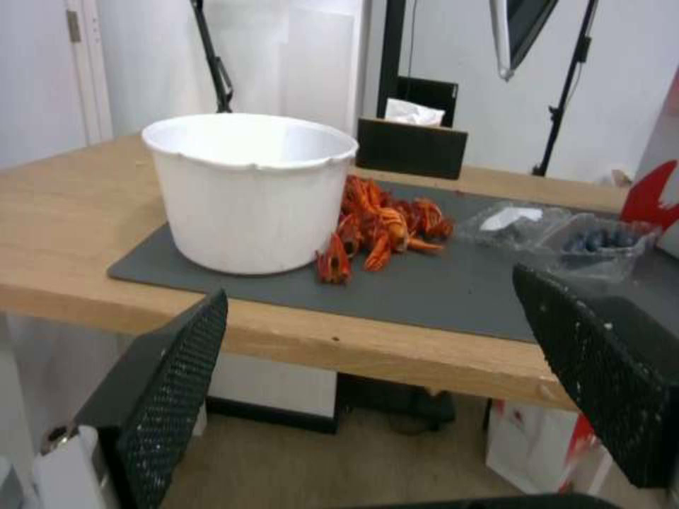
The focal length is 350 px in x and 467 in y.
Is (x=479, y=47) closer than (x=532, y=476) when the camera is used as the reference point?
No

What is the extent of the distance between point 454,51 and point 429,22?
0.267m

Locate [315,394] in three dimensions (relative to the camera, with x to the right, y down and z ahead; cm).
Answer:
(-8.8, 34.7, 116.9)

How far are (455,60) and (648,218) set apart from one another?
2598 mm

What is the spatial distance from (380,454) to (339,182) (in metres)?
0.997

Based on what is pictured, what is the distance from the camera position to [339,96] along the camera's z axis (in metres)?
0.828

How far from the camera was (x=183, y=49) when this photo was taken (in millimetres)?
862

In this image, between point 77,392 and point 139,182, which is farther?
point 77,392

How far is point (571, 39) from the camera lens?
2.610 meters

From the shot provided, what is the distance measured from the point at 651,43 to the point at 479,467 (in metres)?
2.913

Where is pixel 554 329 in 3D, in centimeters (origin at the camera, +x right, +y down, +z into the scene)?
(6.2, 1.5, 9.9)

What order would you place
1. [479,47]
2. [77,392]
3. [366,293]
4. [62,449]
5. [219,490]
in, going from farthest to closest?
[479,47]
[219,490]
[77,392]
[366,293]
[62,449]

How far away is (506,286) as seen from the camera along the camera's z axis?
0.380 m

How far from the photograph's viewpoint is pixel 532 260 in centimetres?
44.1

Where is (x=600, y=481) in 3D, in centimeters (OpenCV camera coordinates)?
(79.0, 51.1, 104.2)

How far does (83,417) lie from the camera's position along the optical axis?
2.71 inches

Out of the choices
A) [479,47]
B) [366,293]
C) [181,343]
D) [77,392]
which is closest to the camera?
[181,343]

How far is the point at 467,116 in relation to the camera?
2.949 metres

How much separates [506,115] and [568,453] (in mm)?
2471

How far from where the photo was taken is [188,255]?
345 millimetres

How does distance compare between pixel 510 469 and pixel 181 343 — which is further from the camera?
pixel 510 469

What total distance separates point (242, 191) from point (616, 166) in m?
3.699

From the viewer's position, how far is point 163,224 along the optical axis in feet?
1.365
